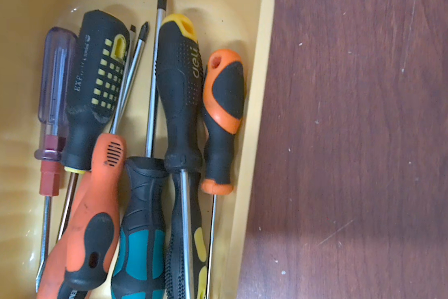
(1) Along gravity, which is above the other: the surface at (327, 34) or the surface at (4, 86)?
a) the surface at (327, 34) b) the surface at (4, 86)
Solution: b)
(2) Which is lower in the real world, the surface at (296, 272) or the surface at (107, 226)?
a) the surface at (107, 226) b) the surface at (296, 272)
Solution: b)
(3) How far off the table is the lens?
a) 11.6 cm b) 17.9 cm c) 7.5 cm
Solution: b)
